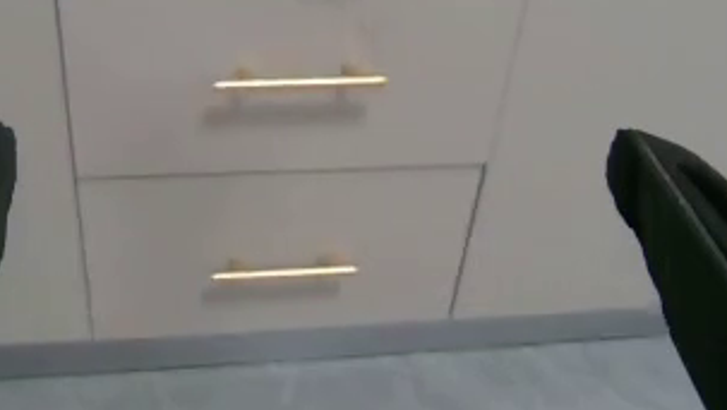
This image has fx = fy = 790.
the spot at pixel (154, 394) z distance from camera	897 millimeters
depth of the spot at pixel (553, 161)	811 millimeters
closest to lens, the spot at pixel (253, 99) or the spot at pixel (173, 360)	the spot at pixel (253, 99)
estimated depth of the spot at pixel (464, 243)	849 millimeters
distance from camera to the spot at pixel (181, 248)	773 millimeters
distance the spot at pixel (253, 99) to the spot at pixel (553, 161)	313 millimeters
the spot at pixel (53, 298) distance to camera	785 millimeters
